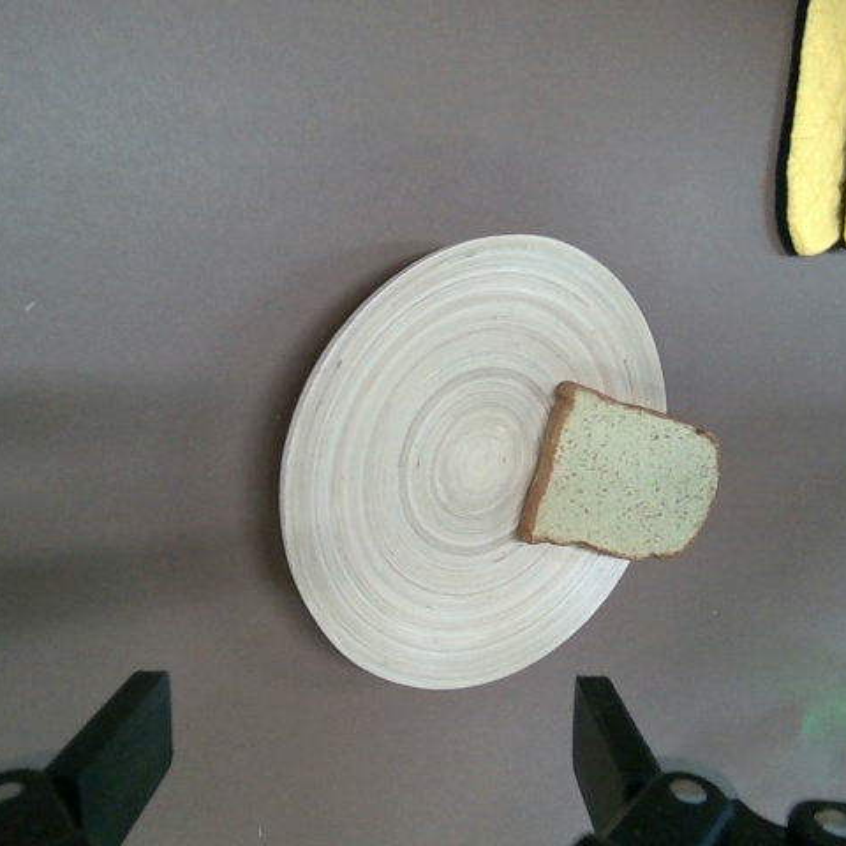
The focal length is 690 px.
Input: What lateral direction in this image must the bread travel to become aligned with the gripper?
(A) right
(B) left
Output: (B) left
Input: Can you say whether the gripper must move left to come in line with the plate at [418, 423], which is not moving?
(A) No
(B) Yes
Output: (A) No
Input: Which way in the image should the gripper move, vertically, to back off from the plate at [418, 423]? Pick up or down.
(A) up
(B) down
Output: (B) down
